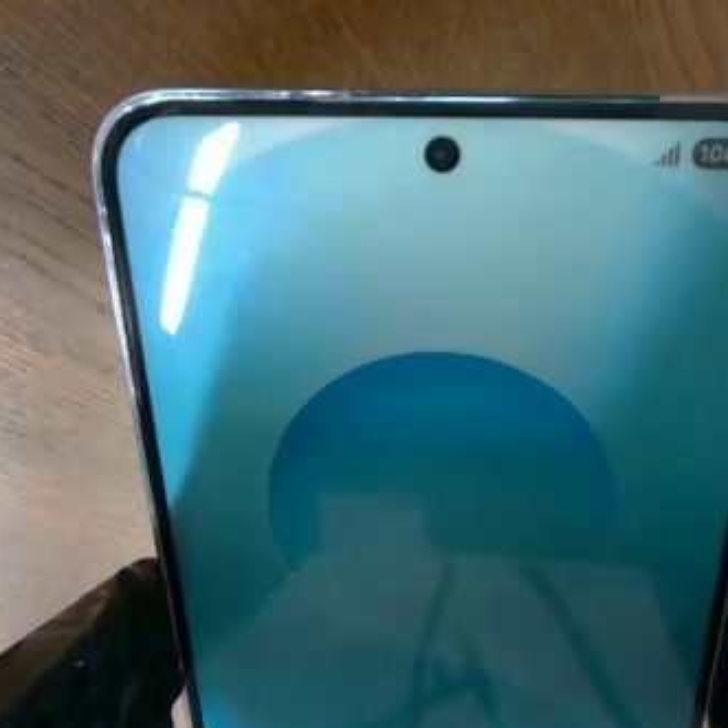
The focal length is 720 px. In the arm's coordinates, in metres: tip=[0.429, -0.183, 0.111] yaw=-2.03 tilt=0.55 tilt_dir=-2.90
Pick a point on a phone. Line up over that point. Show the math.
Phone: at (451, 284)
Spot straight below the gripper: (443, 596)
Gap right in the picture ≈ 0.006 m
Gap up in the picture ≈ 0.043 m
Picture right, in the arm's axes = (cos(yaw), sin(yaw)) = (cos(-2.03), sin(-2.03)) = (-0.443, -0.896)
Picture up, in the arm's axes = (-sin(yaw), cos(yaw)) = (0.896, -0.443)
Move = gap right · picture right + gap up · picture up = 0.006 · (-0.443, -0.896) + 0.043 · (0.896, -0.443) = (0.036, -0.024) m
New position = tip + move = (0.429, -0.183) + (0.036, -0.024) = (0.465, -0.207) m
Distance to move = √(0.036² + (-0.024)²) = 0.043 m
Lined up before moving (within 0.02 m)? 0.043 ≥ 0.02, so no
